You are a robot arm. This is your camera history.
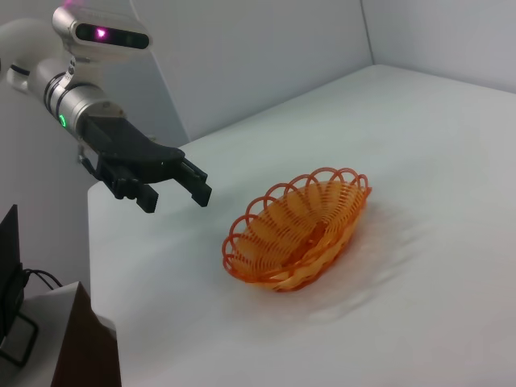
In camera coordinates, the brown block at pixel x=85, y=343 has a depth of 90.6cm.
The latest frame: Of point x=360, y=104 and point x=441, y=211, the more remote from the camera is point x=360, y=104.
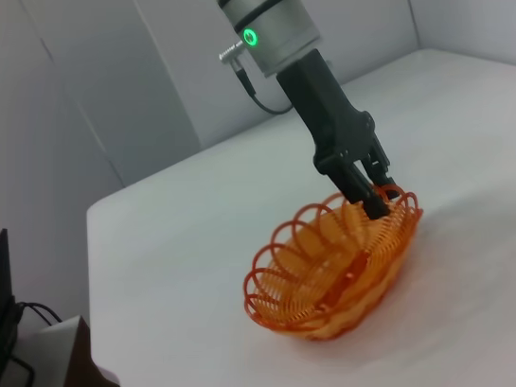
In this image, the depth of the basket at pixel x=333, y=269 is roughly 50.4cm.
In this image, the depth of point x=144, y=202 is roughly 82.2cm.
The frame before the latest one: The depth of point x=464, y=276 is 40.4cm.
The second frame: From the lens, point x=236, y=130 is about 91.1cm away.
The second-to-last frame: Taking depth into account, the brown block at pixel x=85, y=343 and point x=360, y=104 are 65.3cm apart.
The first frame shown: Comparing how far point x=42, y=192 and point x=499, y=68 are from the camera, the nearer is point x=499, y=68.
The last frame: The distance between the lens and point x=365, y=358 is 41.0cm.
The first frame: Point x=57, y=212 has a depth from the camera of 124.4cm.
